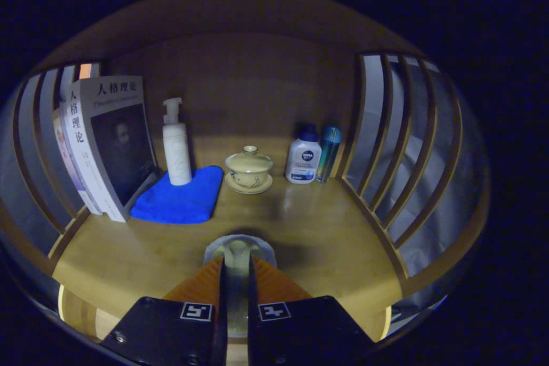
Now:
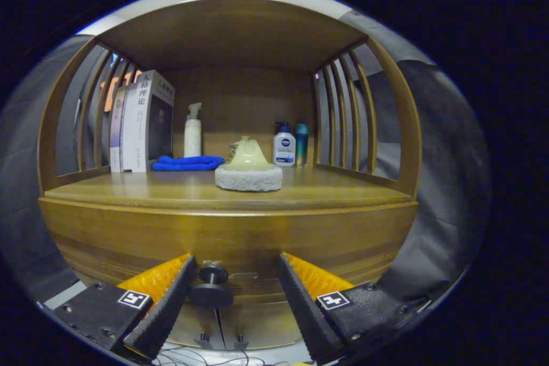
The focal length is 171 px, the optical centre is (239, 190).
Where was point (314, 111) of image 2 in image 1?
[354, 111]
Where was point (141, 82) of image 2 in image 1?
[70, 104]
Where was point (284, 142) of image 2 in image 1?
[305, 155]
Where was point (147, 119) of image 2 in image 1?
[97, 160]
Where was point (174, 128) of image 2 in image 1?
[151, 132]
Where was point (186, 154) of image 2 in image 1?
[171, 177]
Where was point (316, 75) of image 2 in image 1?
[365, 59]
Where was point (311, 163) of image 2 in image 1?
[335, 175]
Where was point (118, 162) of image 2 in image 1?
[92, 205]
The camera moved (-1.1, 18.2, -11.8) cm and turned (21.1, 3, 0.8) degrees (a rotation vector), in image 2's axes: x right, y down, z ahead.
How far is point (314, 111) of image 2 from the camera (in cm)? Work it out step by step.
Match in image 1: (354, 111)
Lens distortion: too large to triangulate
Depth by eye ≈ 42.0 cm
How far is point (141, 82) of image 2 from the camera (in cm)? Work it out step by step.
Match in image 1: (70, 104)
Lens distortion: too large to triangulate
Depth by eye ≈ 24.5 cm
